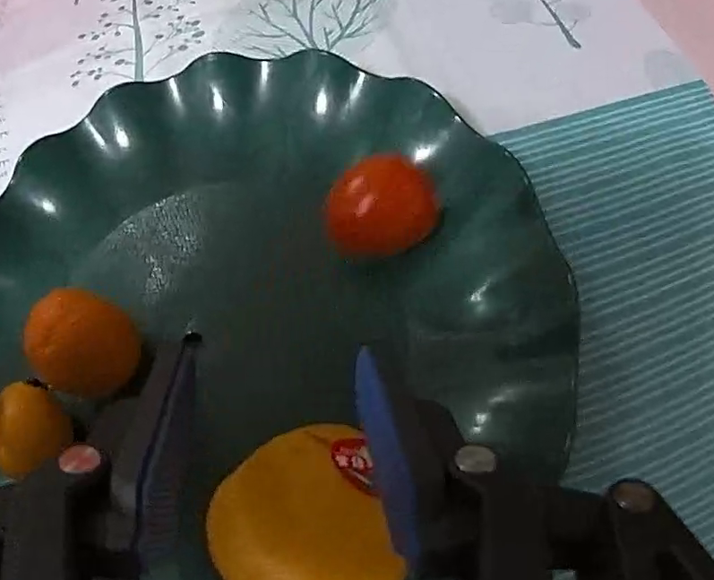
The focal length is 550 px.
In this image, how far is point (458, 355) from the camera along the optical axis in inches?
6.64

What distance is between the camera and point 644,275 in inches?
7.08

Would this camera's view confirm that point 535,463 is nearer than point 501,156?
Yes

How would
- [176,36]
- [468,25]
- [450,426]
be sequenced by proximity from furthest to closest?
[176,36] → [468,25] → [450,426]

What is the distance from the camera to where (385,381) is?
108mm

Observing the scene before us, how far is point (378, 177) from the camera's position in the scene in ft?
0.55

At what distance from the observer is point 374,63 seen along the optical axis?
23.5cm

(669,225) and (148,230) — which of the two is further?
(148,230)

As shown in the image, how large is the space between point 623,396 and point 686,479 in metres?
0.04

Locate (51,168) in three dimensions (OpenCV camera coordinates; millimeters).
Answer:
(-132, -51, 207)

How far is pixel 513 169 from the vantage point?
6.68 inches

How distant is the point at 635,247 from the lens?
0.605 ft

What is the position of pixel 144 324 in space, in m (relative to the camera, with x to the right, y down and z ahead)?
(-0.077, 0.014, 0.190)

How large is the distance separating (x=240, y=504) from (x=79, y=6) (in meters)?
0.33

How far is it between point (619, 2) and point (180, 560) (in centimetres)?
31.3

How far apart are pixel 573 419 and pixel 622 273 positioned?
0.07m

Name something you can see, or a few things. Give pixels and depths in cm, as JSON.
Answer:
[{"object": "small orange fruit", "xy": [27, 428], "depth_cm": 15.3}, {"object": "red tomato", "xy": [381, 206], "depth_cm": 16.8}, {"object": "big yellow-orange citrus", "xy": [300, 538], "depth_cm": 11.6}, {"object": "dark green scalloped plate", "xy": [237, 108], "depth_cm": 21.2}, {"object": "tangerine", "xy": [81, 342], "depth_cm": 15.9}]

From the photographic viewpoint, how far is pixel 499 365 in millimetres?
160
